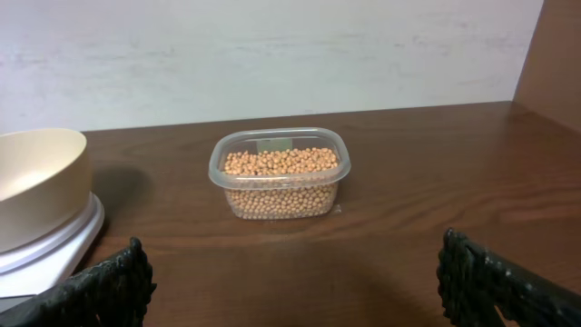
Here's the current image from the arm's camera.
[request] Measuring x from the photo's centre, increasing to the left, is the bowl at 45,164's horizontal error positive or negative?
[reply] positive
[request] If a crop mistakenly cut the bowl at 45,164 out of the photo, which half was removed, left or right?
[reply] left
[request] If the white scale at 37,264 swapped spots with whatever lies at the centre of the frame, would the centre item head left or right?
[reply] left
